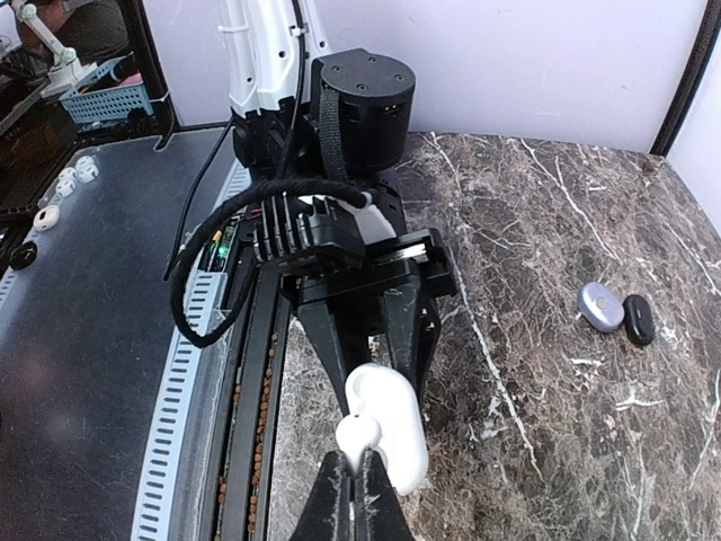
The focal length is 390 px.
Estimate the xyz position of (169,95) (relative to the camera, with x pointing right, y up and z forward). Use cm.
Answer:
(-32.9, 32.2, 60.4)

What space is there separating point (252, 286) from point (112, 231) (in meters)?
0.26

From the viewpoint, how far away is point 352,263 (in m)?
0.17

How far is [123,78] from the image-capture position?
68.2 centimetres

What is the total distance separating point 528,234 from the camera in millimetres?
463

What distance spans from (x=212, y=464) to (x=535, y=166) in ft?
1.97

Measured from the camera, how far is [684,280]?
15.98 inches

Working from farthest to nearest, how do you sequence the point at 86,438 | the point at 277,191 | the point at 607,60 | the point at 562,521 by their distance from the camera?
1. the point at 607,60
2. the point at 86,438
3. the point at 562,521
4. the point at 277,191

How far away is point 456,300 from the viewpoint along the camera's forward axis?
40.7cm

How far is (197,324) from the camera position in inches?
15.58

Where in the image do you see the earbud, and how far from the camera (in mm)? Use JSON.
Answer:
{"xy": [355, 429], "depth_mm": 95}

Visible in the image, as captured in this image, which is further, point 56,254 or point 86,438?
point 56,254

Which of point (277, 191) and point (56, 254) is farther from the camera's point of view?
point (56, 254)

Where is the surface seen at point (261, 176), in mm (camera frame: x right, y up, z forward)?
(-111, 120, 470)

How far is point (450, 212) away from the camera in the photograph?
491 mm

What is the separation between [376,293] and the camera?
0.686 feet

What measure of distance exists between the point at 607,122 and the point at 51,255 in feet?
3.37

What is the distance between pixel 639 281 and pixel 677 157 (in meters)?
0.43
